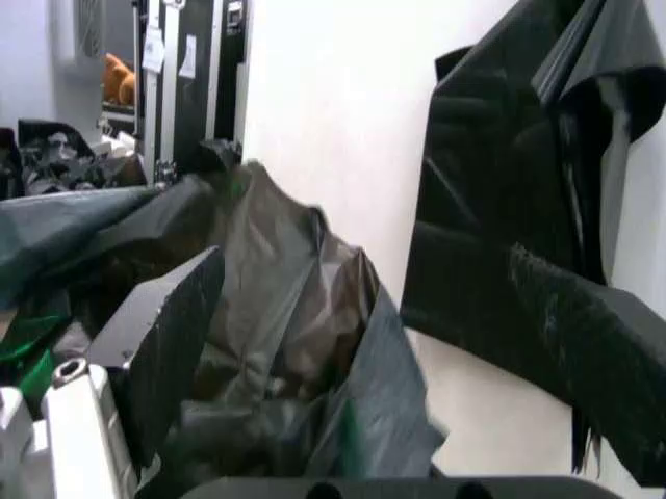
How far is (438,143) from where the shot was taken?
44.0 centimetres

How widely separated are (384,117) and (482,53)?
18.1cm

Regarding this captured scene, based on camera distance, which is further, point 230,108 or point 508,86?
point 230,108

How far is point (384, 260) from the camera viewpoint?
1.838ft

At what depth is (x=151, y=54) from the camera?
1071 mm

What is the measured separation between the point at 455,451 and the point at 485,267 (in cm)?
21.1

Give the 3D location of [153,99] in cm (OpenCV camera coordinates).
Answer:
(-58.9, -38.4, 111.5)

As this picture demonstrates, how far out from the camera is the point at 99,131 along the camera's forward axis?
1.537 meters

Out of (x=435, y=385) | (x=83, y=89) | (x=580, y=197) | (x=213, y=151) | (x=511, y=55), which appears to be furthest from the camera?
(x=83, y=89)

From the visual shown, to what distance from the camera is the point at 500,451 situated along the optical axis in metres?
0.428

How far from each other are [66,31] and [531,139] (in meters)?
1.663

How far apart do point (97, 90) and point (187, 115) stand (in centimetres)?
63.2

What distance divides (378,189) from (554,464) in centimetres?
36.6

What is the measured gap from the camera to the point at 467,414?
1.512 ft

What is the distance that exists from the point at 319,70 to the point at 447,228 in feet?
1.257

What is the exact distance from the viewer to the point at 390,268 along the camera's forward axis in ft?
1.809

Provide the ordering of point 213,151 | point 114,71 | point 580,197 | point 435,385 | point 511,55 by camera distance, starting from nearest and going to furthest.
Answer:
point 580,197 < point 511,55 < point 435,385 < point 213,151 < point 114,71

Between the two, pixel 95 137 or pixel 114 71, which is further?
pixel 114 71

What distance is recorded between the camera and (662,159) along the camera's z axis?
1.009 feet

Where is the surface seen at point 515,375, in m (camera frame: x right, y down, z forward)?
(0.229, 0.114, 0.413)

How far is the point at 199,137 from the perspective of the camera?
125.1 centimetres

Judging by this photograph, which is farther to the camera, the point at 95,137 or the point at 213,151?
the point at 95,137

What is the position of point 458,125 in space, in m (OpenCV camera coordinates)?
(0.161, -0.120, 0.421)
